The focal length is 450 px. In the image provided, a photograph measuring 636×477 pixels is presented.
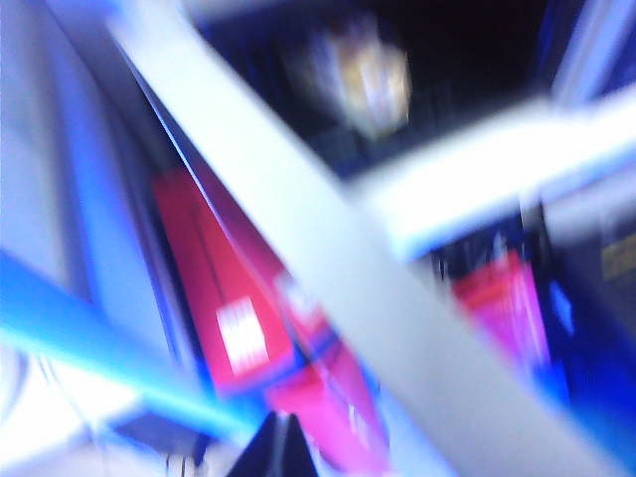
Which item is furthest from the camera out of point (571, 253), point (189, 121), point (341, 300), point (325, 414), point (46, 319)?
point (571, 253)

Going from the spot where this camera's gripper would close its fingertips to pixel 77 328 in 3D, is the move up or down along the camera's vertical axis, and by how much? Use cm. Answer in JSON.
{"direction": "down", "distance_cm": 3.0}

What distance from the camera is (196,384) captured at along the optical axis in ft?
1.77

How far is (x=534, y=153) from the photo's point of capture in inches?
19.76

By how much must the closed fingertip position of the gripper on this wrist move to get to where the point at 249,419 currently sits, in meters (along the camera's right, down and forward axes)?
(-0.095, 0.208, 0.522)

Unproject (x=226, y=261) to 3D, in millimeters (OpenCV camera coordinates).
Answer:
(-146, 32, 654)

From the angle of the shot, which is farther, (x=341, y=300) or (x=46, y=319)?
(x=46, y=319)

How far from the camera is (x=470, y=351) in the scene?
13.7cm

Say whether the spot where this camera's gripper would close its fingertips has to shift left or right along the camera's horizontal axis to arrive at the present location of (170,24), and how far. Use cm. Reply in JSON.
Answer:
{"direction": "left", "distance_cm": 7.7}

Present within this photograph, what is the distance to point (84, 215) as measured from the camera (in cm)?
45.4

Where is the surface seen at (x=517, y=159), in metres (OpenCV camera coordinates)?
(0.210, -0.088, 0.499)

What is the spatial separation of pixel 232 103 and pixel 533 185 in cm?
40.4

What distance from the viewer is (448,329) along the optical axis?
0.14 metres

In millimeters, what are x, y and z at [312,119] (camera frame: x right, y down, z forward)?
(-16, -135, 507)

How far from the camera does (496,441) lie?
0.12 meters

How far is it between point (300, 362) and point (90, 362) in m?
0.31

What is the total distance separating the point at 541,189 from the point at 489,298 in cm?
17.9

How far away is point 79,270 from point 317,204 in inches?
11.98

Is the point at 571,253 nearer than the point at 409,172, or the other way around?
the point at 409,172

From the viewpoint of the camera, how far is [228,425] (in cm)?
58.3

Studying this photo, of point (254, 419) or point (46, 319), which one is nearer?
point (46, 319)

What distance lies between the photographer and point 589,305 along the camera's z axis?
67.8cm

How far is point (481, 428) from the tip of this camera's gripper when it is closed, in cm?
6.2

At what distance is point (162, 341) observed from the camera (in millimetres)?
503

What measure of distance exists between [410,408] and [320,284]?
4.9cm

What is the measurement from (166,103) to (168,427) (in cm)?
55.4

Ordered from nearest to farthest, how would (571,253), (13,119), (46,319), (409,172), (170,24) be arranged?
1. (170,24)
2. (46,319)
3. (13,119)
4. (409,172)
5. (571,253)
